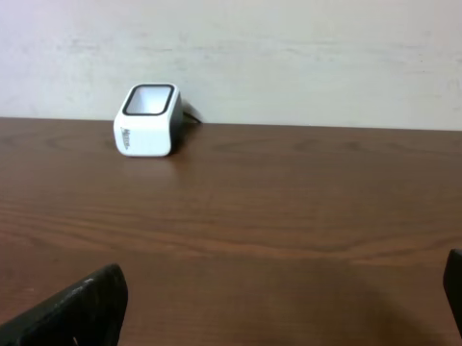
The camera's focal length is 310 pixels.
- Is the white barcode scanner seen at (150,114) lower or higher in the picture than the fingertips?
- Higher.
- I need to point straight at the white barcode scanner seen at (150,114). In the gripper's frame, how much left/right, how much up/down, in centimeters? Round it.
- Left by 20 cm and down by 5 cm.
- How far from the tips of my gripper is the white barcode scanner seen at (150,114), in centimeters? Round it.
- 45 cm.
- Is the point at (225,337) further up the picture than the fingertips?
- No.
